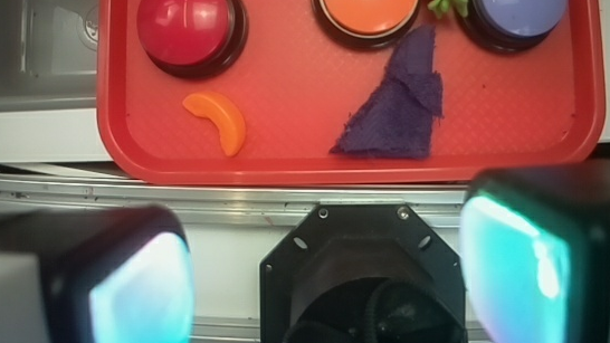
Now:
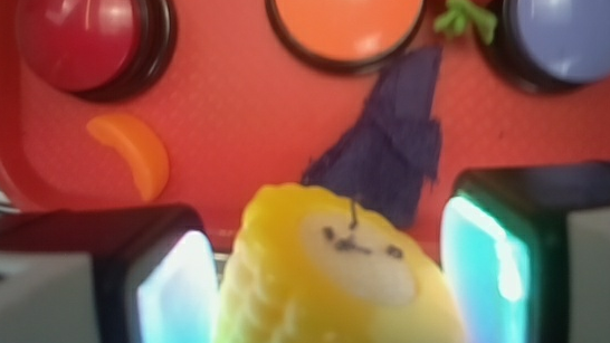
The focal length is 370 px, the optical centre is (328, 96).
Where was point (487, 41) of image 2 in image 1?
[464, 15]
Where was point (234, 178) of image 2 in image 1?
[294, 132]
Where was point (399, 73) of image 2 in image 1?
[407, 44]
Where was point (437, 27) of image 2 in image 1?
[430, 7]
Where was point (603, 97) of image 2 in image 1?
[553, 53]
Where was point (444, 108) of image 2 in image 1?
[441, 68]
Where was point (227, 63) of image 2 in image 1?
[285, 49]
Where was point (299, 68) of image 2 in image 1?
[337, 49]
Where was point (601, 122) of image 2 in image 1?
[554, 70]
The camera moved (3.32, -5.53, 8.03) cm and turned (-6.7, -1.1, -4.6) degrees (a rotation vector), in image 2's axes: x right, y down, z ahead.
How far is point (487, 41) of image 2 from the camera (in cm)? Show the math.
Same point in image 1: (464, 15)
Lens distortion: small
Corrected for the turn = (464, 15) rotated by (6.7, 1.1, 4.6) degrees = (485, -20)
Parallax in y = -20 − 41 = -61 px
Pixels from centre = -20 − 96 = -116 px
Depth = (focal length × move down − pixels from centre × move ahead) / parallax = (370 × (-5.53) − (-116) × 8.03) / (-61) = (-2046.1 − (-931.48)) / (-61) = -1114.62 / (-61) = 18.3 cm
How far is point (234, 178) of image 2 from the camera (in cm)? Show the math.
Same point in image 1: (294, 132)
Lens distortion: small
Corrected for the turn = (294, 132) rotated by (6.7, 1.1, 4.6) degrees = (300, 86)
Parallax in y = 86 − 178 = -92 px
Pixels from centre = 86 − 96 = -10 px
Depth = (focal length × move down − pixels from centre × move ahead) / parallax = (370 × (-5.53) − (-10) × 8.03) / (-92) = (-2046.1 − (-80.3)) / (-92) = -1965.8 / (-92) = 21.4 cm
